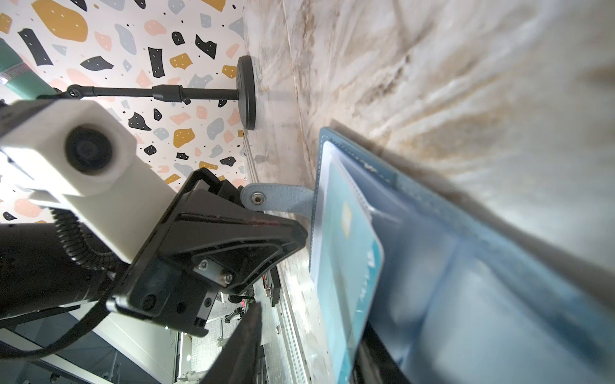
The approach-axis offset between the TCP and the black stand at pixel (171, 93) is 11.9 in.
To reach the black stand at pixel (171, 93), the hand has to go left.
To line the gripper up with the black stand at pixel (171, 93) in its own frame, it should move 8.3 in to the left and 2.5 in up.
